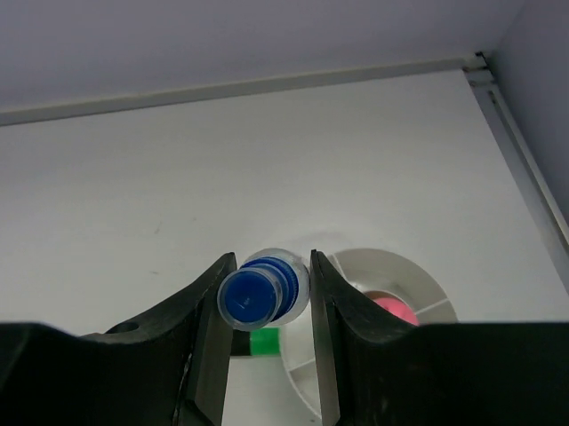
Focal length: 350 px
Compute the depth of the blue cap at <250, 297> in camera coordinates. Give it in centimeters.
about 10.4 centimetres
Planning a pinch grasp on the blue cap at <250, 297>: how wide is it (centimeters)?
about 1.5 centimetres
